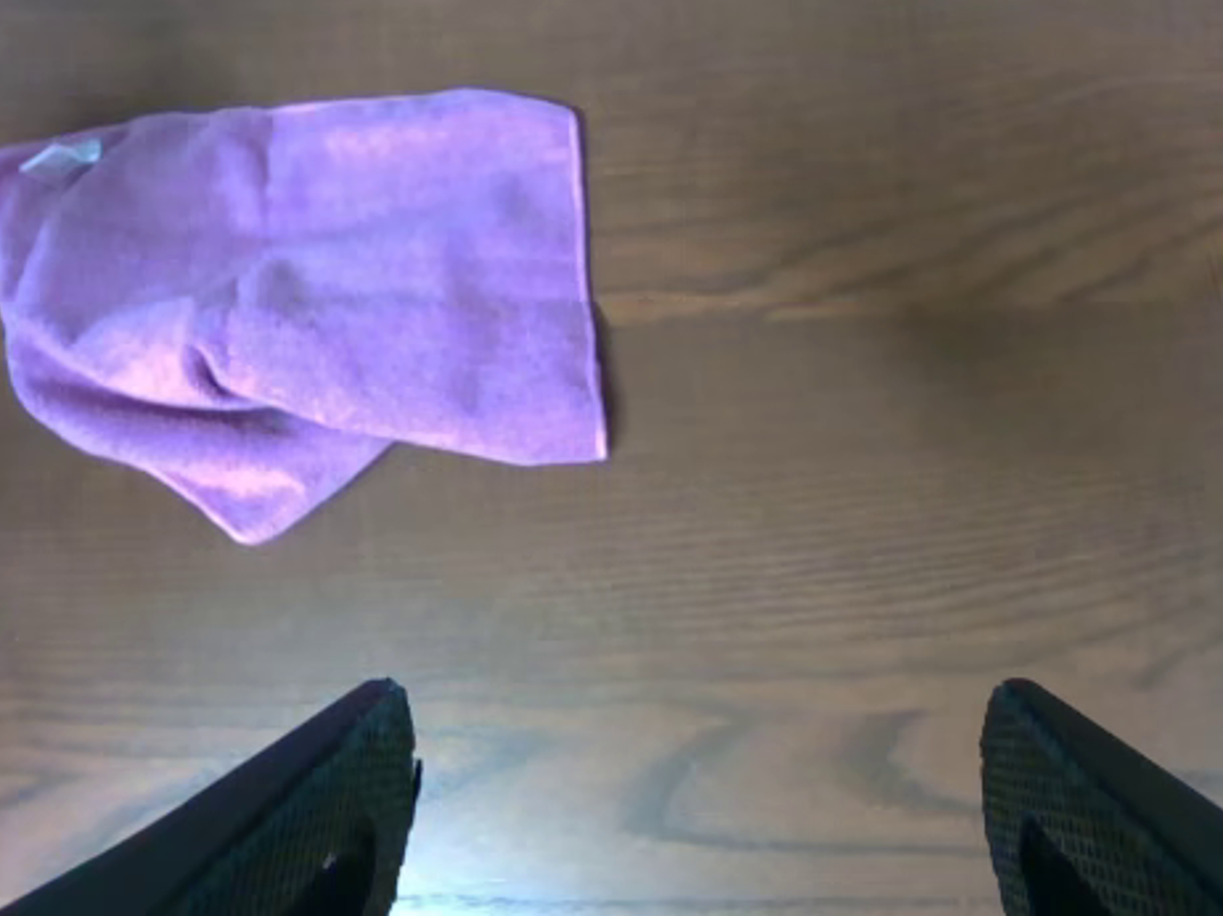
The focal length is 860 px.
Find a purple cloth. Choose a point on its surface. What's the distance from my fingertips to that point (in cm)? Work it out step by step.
Where the fingertips would meet: pixel (686, 751), depth ≈ 9.5 cm
Purple cloth: pixel (292, 297), depth ≈ 35.4 cm
Ahead = object depth - fingertip depth = 35.4 - 9.5 = 25.9 cm
Right of the fingertips ≈ -16.3 cm
Down from the fingertips ≈ -9.2 cm
Distance = sqrt(ahead^2 + right^2 + down^2) = sqrt(25.9^2 + (-16.3)^2 + (-9.2)^2) = 32.0 cm
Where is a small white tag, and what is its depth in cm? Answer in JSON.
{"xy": [75, 157], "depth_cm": 39.6}
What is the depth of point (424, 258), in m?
0.380
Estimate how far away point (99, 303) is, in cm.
36.0
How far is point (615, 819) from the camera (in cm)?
35.1
